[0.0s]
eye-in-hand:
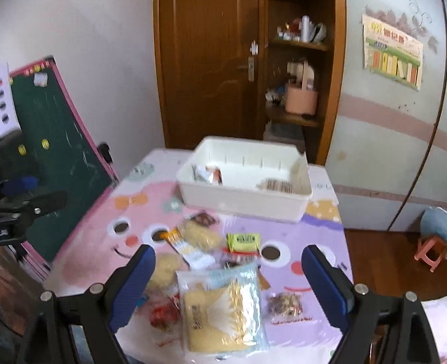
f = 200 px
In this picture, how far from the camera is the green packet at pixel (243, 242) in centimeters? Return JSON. {"estimate_cm": 38.6}
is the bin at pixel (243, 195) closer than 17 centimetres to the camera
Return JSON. {"estimate": false}
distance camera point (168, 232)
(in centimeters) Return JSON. {"estimate_cm": 43.2}
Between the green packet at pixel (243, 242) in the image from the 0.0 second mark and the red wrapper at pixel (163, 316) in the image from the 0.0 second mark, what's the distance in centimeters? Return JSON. {"estimate_cm": 21.0}
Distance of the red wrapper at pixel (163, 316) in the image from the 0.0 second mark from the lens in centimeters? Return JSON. {"estimate_cm": 24.6}
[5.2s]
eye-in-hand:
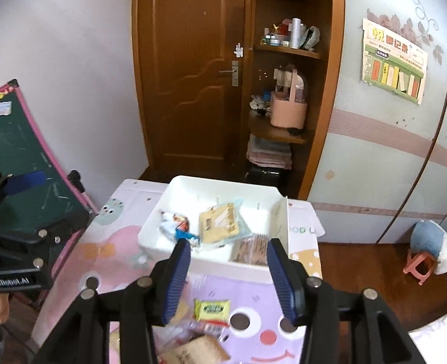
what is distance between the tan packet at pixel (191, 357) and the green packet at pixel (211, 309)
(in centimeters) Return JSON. {"estimate_cm": 10.9}
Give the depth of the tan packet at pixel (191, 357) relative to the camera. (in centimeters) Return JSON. {"estimate_cm": 24.2}
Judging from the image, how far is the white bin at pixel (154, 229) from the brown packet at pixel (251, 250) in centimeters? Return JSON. {"estimate_cm": 23.2}
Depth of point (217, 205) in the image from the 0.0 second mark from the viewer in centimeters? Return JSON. {"estimate_cm": 46.5}
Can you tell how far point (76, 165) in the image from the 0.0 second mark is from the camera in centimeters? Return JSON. {"estimate_cm": 63.4}
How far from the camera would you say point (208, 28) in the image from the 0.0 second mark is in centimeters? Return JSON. {"estimate_cm": 121.5}
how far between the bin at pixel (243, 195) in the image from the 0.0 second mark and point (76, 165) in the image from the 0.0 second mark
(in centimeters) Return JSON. {"estimate_cm": 66.6}
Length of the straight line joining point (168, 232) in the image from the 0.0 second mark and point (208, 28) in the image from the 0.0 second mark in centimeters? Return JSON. {"estimate_cm": 151.5}
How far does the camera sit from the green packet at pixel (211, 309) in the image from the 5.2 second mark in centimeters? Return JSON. {"estimate_cm": 33.3}
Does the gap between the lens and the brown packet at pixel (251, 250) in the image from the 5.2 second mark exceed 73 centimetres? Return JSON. {"estimate": false}
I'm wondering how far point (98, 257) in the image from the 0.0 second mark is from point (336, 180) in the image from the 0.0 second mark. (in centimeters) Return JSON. {"estimate_cm": 117.4}
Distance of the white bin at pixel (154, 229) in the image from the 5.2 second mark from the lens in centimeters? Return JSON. {"estimate_cm": 45.1}
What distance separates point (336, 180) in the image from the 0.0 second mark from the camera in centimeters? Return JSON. {"estimate_cm": 104.0}
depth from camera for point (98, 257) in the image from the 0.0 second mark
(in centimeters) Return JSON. {"estimate_cm": 36.3}
